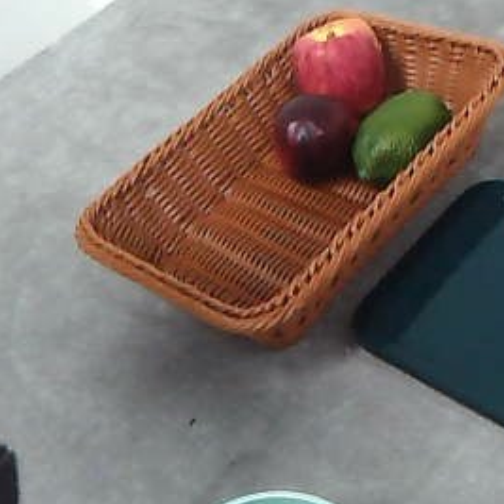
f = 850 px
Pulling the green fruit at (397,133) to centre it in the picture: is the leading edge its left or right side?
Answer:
left
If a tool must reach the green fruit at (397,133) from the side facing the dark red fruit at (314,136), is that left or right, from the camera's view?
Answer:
left
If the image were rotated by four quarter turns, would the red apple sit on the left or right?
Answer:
right
